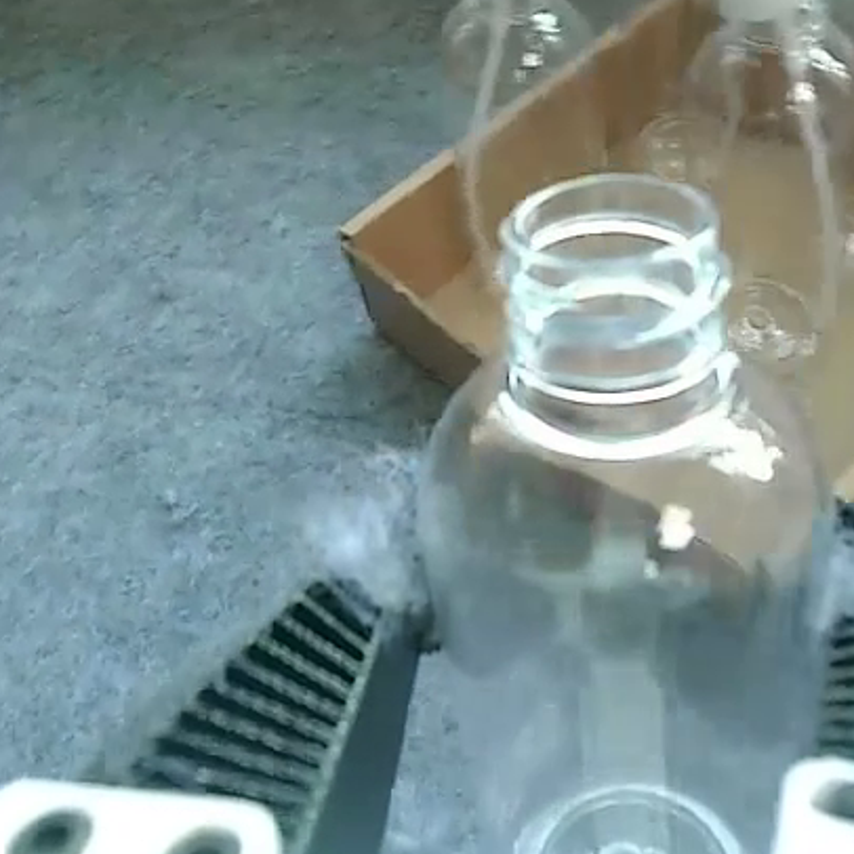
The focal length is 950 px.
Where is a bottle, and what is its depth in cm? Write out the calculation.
Position in the image: (623, 505)
Opposite edges: (419, 531), (831, 531)
Apparent size = 831 - 419 = 412 px
Actual size ≈ 4.7 cm
Depth = focal length × actual size / apparent size = 950 × 4.7 / 412 = 10.8 cm
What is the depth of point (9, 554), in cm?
27.0
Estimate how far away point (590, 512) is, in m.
0.10
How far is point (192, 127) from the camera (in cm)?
38.2
